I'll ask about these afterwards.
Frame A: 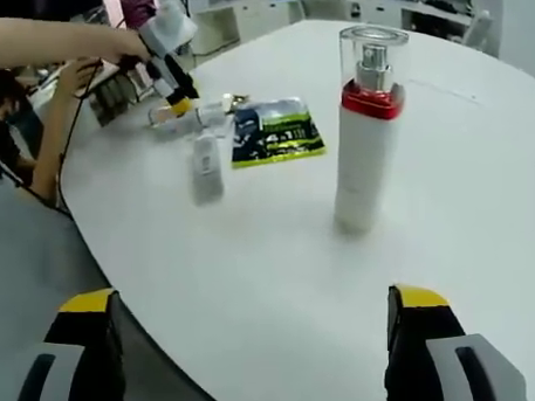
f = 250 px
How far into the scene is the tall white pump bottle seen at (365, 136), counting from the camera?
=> approx. 14.6 cm
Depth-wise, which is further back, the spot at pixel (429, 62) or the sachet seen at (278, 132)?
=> the spot at pixel (429, 62)
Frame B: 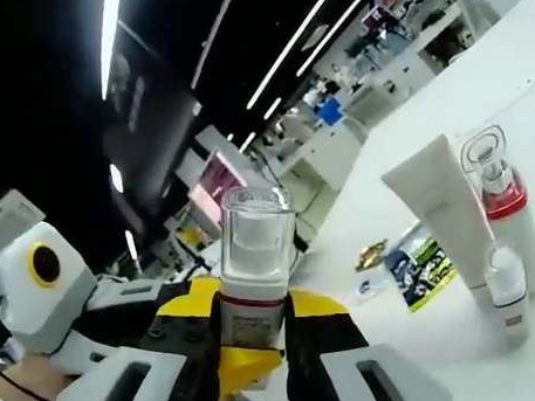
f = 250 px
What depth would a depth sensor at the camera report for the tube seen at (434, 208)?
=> approx. 16.0 cm
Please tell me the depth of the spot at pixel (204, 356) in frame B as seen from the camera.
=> approx. 6.2 cm
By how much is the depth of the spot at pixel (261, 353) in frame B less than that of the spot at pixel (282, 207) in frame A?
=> 15.8 cm
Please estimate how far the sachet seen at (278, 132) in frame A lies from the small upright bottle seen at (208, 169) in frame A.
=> approx. 12.1 cm
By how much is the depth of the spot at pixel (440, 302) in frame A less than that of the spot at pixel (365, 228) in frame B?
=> 45.4 cm
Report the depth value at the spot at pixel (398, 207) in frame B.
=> approx. 47.3 cm
